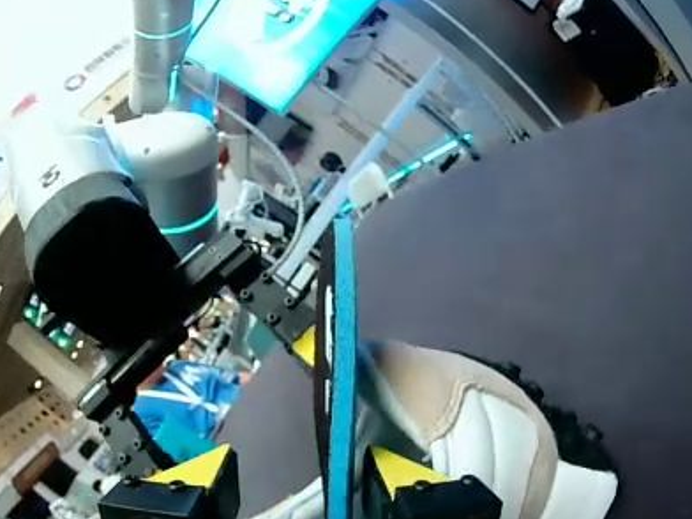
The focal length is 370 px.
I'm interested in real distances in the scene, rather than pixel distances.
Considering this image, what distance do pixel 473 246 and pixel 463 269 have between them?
3.0cm

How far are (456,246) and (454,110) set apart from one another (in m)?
2.795

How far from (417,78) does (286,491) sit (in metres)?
3.615

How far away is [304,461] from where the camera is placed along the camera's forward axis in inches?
14.16

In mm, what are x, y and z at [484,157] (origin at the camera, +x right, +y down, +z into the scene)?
(201, -149, 502)

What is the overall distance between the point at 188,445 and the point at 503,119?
90.66 inches

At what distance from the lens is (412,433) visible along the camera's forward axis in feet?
0.322

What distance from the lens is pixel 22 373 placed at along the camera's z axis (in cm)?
509.2

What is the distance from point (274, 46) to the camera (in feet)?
4.318

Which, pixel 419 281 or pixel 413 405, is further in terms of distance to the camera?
pixel 419 281

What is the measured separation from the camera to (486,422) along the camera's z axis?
10.3 centimetres

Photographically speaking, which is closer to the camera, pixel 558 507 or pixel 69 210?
pixel 558 507

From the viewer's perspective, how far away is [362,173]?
1769 millimetres

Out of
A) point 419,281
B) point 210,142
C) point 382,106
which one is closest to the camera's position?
point 210,142

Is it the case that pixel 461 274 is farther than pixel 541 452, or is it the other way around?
pixel 461 274

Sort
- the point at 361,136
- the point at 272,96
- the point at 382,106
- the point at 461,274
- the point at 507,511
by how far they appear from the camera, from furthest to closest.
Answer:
the point at 361,136, the point at 382,106, the point at 272,96, the point at 461,274, the point at 507,511

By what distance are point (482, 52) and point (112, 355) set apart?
184.8 cm

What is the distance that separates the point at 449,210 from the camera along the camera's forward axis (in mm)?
495

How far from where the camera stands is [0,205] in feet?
14.618

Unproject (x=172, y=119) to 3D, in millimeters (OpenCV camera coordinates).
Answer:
(-164, -143, 320)

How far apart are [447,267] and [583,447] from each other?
11.33 inches

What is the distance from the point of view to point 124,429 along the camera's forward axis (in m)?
0.148

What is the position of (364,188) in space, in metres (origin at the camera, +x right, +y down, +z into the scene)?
(0.095, -0.354, 1.829)
